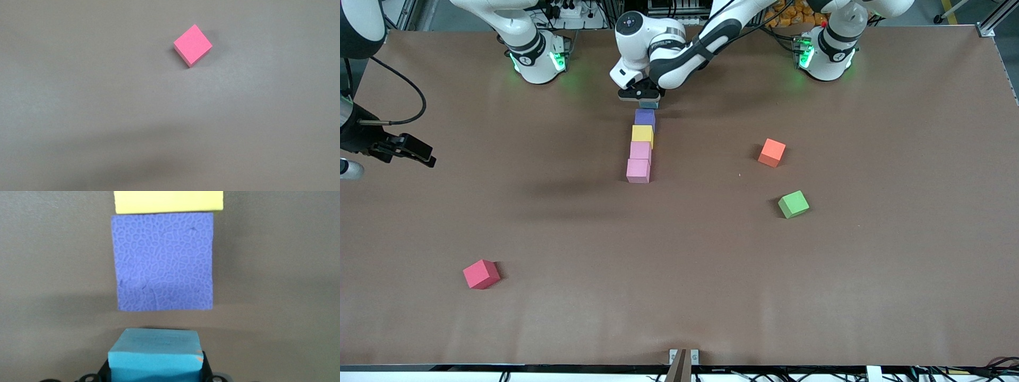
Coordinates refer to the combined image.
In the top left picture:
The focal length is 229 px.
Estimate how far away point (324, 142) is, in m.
0.560
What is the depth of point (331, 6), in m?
0.517
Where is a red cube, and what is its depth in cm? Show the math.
Pixel: (192, 45)
Edge pixels: (182, 34), (201, 57)
Apparent size = sqrt((201 - 182)^2 + (57 - 34)^2) = 30 px
Physical size ≈ 6.1 cm
Depth = focal length * physical size / apparent size = 229 * 6.1 / 30 = 46.6 cm
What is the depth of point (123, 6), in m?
0.517
